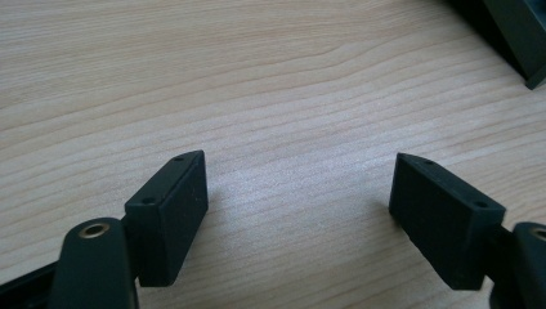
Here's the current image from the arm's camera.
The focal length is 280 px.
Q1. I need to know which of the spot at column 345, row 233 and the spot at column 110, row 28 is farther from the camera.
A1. The spot at column 110, row 28

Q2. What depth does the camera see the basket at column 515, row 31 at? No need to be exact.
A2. Approx. 0.14 m

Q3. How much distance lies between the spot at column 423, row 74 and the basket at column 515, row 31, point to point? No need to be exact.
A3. Approx. 0.05 m

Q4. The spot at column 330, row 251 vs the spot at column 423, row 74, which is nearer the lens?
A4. The spot at column 330, row 251

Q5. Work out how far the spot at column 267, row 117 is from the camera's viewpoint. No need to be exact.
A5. Approx. 0.13 m

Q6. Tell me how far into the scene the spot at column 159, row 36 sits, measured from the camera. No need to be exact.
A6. Approx. 0.16 m

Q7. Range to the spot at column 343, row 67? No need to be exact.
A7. Approx. 0.15 m

